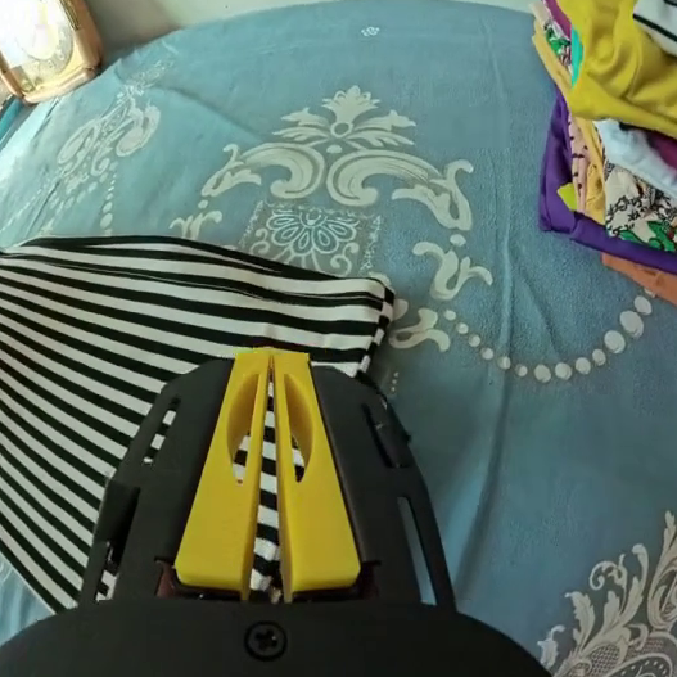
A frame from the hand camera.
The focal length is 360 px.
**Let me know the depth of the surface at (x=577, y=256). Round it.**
~28 cm

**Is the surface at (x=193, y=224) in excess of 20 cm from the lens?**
yep

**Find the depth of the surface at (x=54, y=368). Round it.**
~32 cm

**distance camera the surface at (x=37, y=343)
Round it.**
~34 cm

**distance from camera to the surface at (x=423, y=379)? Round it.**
~26 cm

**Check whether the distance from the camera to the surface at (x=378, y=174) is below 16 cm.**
nope

